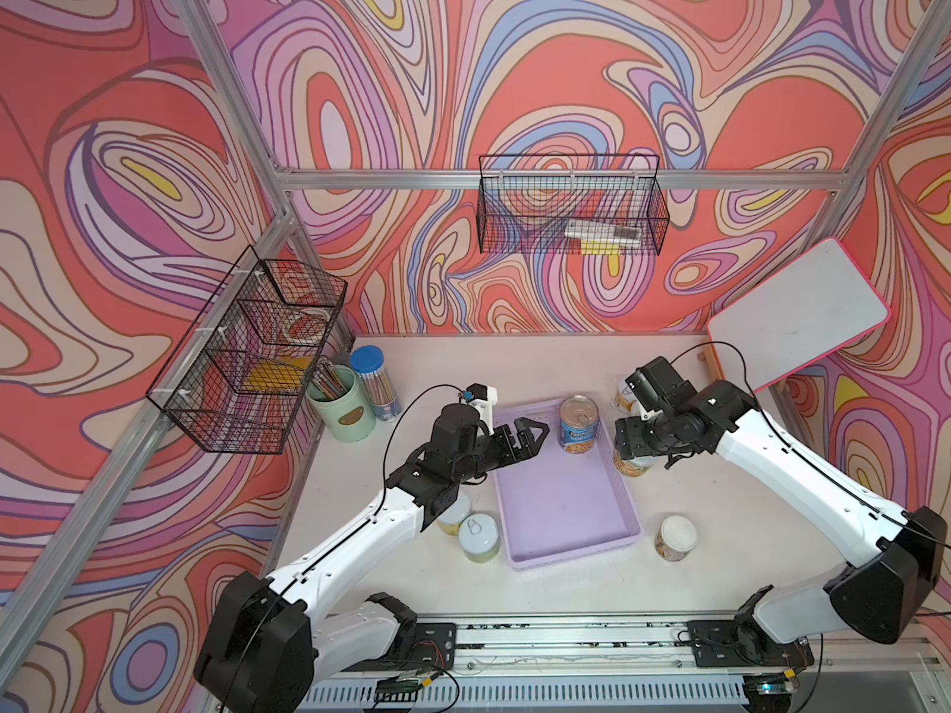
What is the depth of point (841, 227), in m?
0.957
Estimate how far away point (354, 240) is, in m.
1.034
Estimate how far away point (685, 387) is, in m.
0.597
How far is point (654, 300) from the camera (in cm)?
118.3
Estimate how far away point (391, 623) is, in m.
0.625
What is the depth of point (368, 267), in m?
1.096
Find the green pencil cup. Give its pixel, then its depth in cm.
(336, 394), 93.8 cm
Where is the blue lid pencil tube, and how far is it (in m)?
(368, 362), 0.906 m
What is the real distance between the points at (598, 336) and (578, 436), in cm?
41.9
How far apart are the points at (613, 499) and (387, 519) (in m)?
0.536
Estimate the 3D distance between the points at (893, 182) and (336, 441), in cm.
126.3
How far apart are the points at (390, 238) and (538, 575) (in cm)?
81.3
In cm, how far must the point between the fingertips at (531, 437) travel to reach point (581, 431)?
15.1
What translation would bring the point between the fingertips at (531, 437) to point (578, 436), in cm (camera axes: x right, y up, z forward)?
10.0, -1.6, 12.0
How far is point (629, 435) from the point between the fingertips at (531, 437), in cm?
19.3
